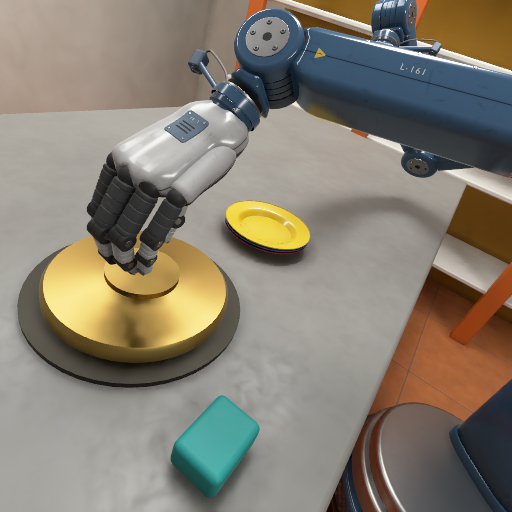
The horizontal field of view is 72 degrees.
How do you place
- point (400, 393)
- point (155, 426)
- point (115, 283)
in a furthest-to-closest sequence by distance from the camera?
point (400, 393)
point (115, 283)
point (155, 426)

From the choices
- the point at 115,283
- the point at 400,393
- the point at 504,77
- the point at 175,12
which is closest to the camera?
the point at 504,77

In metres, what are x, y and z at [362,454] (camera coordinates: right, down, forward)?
(0.351, 0.655, 1.162)

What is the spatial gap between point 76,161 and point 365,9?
2358 millimetres

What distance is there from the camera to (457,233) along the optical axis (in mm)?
2504

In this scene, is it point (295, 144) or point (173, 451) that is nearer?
point (173, 451)

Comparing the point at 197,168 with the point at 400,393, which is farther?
the point at 400,393

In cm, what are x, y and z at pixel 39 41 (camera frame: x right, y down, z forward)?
(-161.5, -160.0, 262.9)

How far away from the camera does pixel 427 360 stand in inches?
77.43

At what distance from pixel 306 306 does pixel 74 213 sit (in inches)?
18.18

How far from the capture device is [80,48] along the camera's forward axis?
289.2cm

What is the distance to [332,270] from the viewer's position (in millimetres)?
744

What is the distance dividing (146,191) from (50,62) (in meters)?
3.186

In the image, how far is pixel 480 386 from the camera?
191.5cm

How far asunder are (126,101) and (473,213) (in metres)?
3.235

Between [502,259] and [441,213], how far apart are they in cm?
157.5

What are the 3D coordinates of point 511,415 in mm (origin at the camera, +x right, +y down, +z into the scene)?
(746, 466, 1029)

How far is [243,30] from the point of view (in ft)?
1.281

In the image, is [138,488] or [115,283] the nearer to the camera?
[138,488]

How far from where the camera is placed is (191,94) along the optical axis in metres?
4.185

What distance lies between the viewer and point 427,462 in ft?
3.686

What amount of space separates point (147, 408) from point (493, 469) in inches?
45.93

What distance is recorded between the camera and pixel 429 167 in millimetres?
1075
